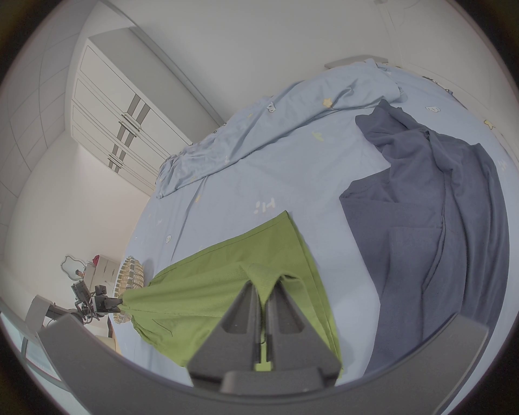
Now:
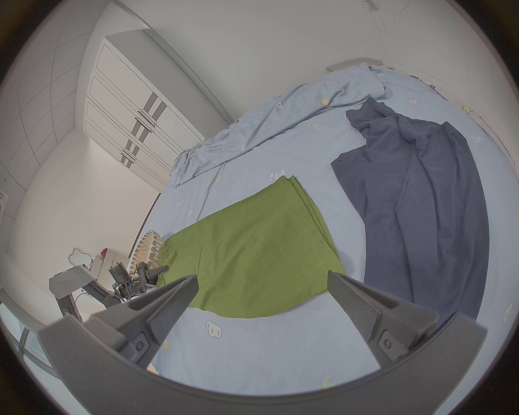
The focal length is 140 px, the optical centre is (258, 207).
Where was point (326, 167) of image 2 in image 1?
[332, 203]
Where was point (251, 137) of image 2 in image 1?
[237, 146]
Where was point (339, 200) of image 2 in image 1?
[348, 261]
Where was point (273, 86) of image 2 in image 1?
[266, 85]
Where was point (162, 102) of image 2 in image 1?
[145, 104]
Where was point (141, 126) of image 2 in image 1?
[126, 131]
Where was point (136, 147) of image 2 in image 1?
[123, 151]
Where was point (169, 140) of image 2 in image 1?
[155, 144]
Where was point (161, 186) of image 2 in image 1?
[151, 192]
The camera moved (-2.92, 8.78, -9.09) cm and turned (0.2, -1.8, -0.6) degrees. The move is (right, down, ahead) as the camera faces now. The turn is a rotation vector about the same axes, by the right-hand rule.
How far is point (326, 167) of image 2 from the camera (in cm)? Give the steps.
Same point in image 1: (332, 203)
Lens distortion: too large to triangulate
Depth by eye ~ 30.6 cm
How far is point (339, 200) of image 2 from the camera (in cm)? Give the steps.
Same point in image 1: (348, 261)
Lens distortion: too large to triangulate
Depth by eye ~ 24.9 cm
